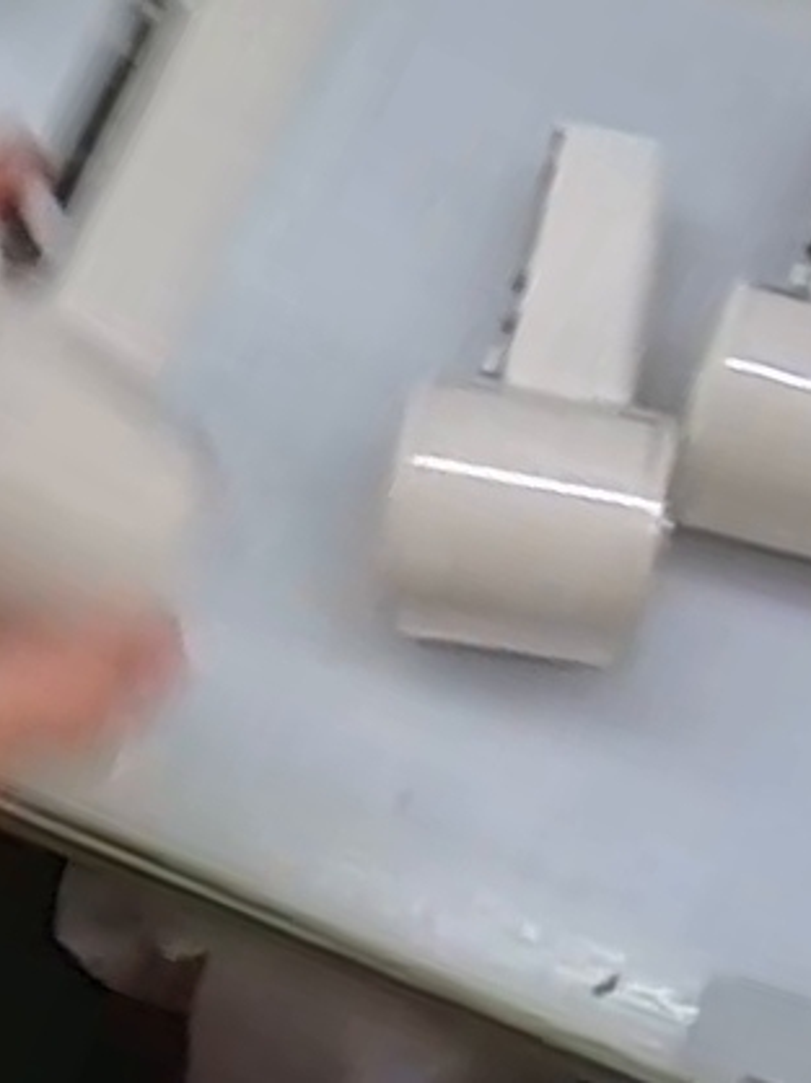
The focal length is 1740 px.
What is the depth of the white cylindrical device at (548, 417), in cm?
40.2
